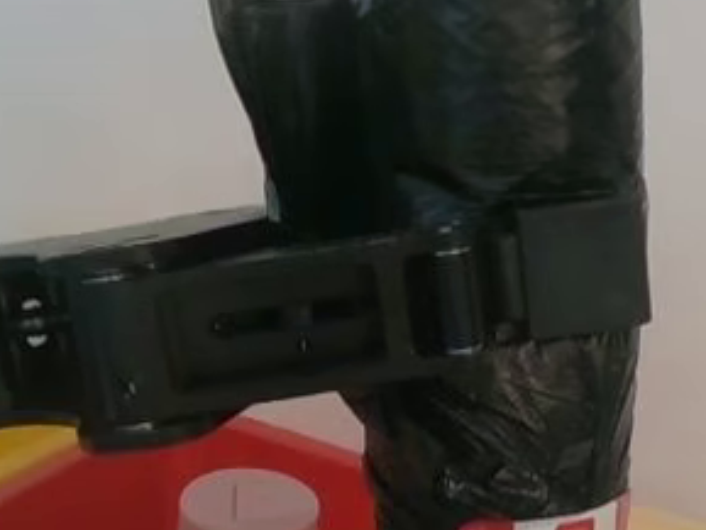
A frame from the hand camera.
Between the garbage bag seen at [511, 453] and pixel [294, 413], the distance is 38.9 cm.
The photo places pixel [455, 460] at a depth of 12.9 cm.
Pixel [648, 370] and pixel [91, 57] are 31.8 cm apart.
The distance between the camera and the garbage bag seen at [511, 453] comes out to 12.7 cm.
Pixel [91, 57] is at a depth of 51.7 cm.
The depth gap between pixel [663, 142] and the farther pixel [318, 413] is 8.9 cm.
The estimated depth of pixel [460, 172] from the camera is 12.4 cm.
